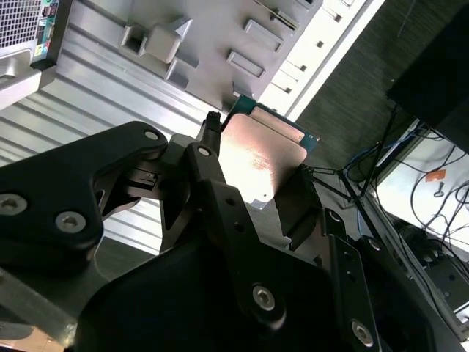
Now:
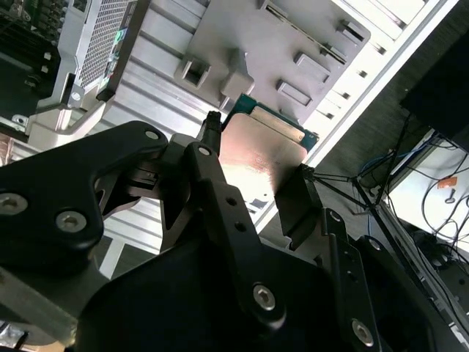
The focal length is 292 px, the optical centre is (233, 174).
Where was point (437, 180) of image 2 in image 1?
[425, 172]
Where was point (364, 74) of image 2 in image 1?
[321, 44]
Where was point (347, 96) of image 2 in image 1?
[304, 68]
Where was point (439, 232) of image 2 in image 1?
[428, 227]
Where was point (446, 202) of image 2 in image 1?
[435, 195]
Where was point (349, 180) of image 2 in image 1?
[336, 173]
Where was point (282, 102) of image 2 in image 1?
[234, 74]
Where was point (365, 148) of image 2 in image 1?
[352, 141]
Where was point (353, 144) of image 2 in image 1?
[340, 137]
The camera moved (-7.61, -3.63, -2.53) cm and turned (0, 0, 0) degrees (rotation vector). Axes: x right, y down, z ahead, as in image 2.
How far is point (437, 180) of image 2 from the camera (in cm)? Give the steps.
Same point in image 1: (425, 172)
Lens distortion: small
Without the rotation = (425, 172) rotated by (0, 0, 0) degrees = (425, 172)
Disparity in x = 425 - 437 = -12 px
Pixels from centre = 425 - 233 = 192 px
Depth = (focal length * move right - pixels from centre * move ahead) / disparity = (292 * (-7.61) - 192 * (-2.53)) / (-12) = (-2222.12 - (-485.76)) / (-12) = -1736.36 / (-12) = 144.7 cm
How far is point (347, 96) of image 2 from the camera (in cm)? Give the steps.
Same point in image 1: (304, 68)
Lens distortion: small
Without the rotation = (304, 68) rotated by (0, 0, 0) degrees = (304, 68)
Disparity in x = 304 - 347 = -43 px
Pixels from centre = 304 - 233 = 71 px
Depth = (focal length * move right - pixels from centre * move ahead) / disparity = (292 * (-7.61) - 71 * (-2.53)) / (-43) = (-2222.12 - (-179.63)) / (-43) = -2042.49 / (-43) = 47.5 cm
